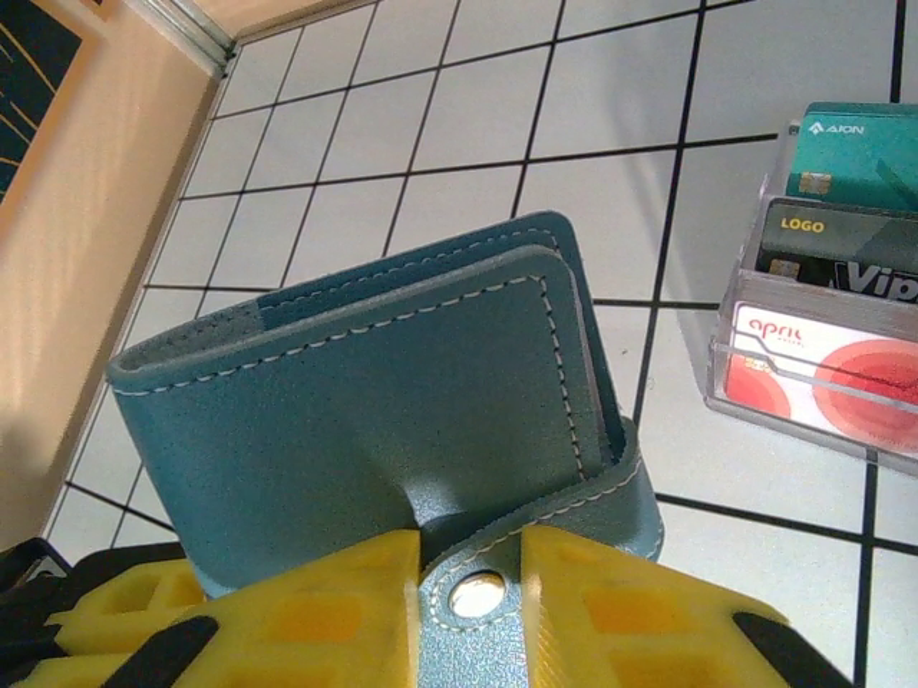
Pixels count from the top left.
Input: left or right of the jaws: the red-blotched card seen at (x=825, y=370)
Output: Right
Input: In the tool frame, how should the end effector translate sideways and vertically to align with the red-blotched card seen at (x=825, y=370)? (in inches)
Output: 5.6 in right, then 1.4 in down
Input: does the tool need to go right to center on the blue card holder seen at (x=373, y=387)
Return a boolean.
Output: False
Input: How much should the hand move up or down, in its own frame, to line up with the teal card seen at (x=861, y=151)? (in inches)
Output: 1.7 in up
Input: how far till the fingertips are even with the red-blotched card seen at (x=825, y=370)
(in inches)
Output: ~5.1 in
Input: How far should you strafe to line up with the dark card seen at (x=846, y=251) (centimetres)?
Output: 15.1 cm right
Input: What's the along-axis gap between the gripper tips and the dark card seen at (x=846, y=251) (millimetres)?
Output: ~148 mm
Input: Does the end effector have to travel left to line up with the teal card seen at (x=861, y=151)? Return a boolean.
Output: False
